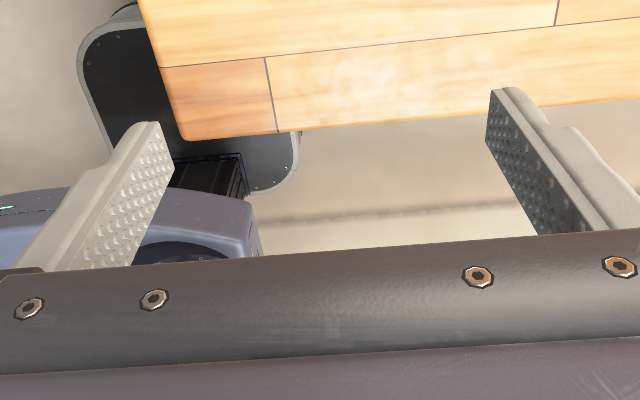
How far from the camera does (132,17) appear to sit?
101.2 cm

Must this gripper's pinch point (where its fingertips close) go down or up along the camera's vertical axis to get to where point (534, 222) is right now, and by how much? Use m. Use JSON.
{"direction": "down", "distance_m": 0.030}

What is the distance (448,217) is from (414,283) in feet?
5.024

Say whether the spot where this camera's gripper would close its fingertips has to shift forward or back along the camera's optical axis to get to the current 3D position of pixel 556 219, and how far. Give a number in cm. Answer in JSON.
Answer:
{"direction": "back", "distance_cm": 5.0}

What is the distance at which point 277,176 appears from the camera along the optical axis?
3.980ft

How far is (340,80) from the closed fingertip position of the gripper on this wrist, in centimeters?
39.3

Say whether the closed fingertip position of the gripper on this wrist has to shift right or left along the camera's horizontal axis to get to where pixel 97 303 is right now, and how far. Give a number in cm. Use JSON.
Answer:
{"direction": "left", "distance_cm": 3.7}

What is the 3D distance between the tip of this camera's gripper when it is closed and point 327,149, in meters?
1.299

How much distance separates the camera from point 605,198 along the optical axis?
0.101m

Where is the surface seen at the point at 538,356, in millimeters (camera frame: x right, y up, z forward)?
(27, -20, 59)

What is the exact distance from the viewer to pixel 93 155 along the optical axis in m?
1.471

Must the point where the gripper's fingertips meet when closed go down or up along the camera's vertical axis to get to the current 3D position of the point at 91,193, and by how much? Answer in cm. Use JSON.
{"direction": "down", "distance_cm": 2.2}

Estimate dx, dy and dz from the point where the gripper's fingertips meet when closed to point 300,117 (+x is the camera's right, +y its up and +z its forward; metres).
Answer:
(-0.025, 0.076, 0.403)

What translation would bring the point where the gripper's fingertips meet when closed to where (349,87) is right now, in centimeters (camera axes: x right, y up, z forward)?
(3.3, 10.7, 38.0)

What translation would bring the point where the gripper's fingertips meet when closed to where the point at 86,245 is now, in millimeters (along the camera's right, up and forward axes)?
(-56, -35, -52)

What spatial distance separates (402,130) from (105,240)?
1.349 meters

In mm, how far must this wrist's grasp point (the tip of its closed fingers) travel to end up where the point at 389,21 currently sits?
382

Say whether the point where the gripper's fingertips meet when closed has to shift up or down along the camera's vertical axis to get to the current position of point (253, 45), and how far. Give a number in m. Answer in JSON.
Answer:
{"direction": "up", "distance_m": 0.146}

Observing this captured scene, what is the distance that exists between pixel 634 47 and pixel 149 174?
1.853 feet

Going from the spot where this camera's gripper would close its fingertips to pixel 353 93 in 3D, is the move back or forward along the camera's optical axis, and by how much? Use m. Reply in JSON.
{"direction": "forward", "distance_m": 0.385}
